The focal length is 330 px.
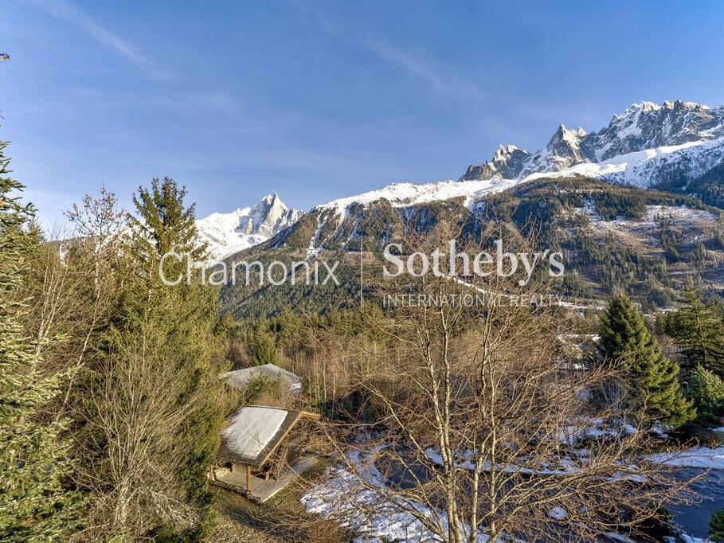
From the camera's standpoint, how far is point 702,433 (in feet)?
75.6

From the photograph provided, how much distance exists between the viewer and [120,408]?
29.2ft

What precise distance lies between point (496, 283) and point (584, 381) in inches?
77.2

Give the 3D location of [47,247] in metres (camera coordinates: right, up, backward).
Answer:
(-10.34, 0.80, -10.94)

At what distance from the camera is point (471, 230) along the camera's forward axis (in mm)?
5996

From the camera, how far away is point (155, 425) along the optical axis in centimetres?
920

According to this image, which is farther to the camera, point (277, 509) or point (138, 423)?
point (277, 509)

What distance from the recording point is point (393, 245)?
565 centimetres

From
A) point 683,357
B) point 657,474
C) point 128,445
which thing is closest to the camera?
point 657,474

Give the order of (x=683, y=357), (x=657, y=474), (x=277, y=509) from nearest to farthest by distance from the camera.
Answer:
(x=657, y=474) → (x=277, y=509) → (x=683, y=357)

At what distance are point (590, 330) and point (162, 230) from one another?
14581mm

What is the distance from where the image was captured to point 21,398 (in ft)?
19.7

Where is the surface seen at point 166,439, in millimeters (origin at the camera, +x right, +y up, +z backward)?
(-5731, -4927, -9734)

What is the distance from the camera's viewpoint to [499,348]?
530 centimetres

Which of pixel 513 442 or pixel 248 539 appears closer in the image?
pixel 513 442

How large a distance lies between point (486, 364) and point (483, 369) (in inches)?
5.4

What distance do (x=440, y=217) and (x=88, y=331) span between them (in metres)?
13.4

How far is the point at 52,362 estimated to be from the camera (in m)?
10.6

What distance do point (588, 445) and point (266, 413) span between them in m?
18.3

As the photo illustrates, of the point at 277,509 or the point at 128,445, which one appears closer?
the point at 128,445

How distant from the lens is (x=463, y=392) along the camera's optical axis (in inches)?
297

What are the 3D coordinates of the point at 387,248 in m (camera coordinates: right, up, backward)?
(0.45, 0.40, -5.81)

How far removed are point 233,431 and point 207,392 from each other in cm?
894
